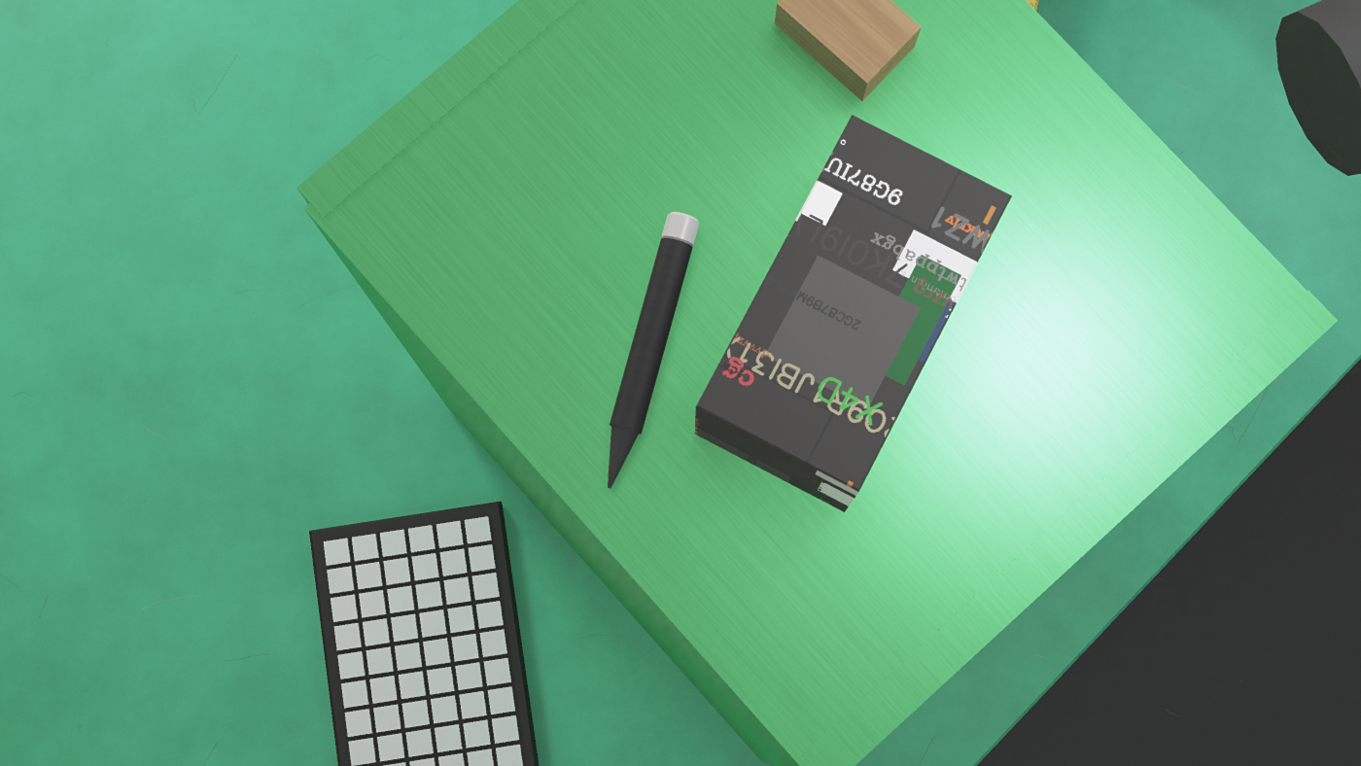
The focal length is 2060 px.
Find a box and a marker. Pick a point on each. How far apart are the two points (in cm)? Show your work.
Box: at (849, 313), depth ≈ 79.3 cm
Marker: at (650, 337), depth ≈ 85.2 cm
Offset across the image ≈ 7.7 cm
Depth offset = 85.2 - 79.3 = 5.9 cm
Straight-line distance = sqrt(offset across the image^2 + depth offset^2) = sqrt(7.7^2 + 5.9^2) = 9.7 cm
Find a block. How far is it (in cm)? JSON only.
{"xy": [851, 37], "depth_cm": 86.2}
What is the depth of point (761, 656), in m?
0.84
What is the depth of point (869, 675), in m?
0.84
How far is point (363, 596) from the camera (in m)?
1.37
